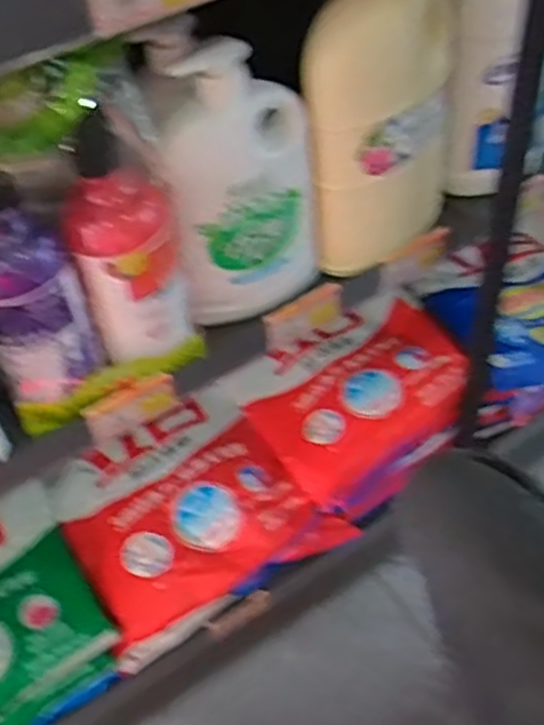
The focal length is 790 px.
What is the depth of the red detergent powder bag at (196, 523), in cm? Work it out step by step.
Endpoints: (82, 569), (273, 455)
True size ≈ 25.3 cm
Apparent size = √((273 − 82)² + (569 − 455)²) = 222 px
Distance = focal length × true size ÷ apparent size = 790 × 25.3 ÷ 222 = 90.0 cm
